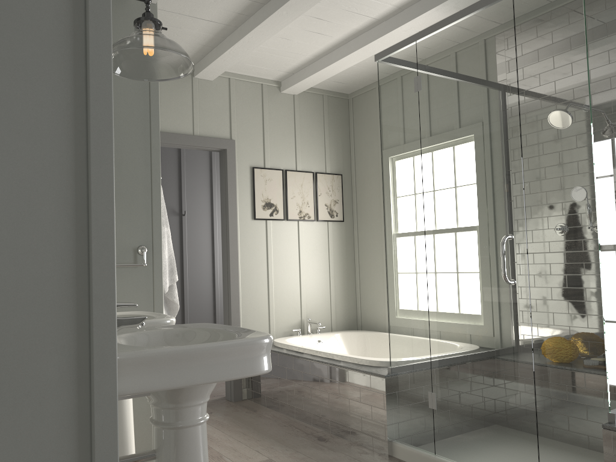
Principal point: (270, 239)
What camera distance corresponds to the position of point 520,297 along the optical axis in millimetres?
2390

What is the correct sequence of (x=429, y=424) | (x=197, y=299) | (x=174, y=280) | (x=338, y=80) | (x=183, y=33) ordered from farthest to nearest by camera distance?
(x=197, y=299) → (x=338, y=80) → (x=183, y=33) → (x=174, y=280) → (x=429, y=424)

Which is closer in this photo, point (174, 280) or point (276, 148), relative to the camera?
point (174, 280)

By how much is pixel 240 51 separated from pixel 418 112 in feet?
5.19

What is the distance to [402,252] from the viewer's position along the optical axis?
301 centimetres

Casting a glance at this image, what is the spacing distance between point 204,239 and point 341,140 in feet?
5.97

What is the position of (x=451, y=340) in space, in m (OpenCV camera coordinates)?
(0.92, 0.52, 2.72)

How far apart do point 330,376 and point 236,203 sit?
172cm

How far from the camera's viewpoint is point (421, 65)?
9.47ft

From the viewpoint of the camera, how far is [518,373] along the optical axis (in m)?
2.40

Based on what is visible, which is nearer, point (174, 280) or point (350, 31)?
point (174, 280)

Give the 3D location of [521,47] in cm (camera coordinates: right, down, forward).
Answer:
(113, -86, 239)

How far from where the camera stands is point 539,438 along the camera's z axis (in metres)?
2.32

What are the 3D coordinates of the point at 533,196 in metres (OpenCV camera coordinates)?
(1.16, -0.19, 2.34)

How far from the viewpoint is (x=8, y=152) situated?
1.10 m

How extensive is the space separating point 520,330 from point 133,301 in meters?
1.99

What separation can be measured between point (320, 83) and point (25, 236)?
4.18 m

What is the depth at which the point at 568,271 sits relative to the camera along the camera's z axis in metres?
2.21

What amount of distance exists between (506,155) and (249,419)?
2.54 metres

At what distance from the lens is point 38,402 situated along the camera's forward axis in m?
1.10

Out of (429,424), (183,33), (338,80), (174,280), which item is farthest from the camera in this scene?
(338,80)

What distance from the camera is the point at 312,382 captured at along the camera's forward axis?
3.66 metres

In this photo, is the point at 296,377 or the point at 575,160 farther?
the point at 296,377
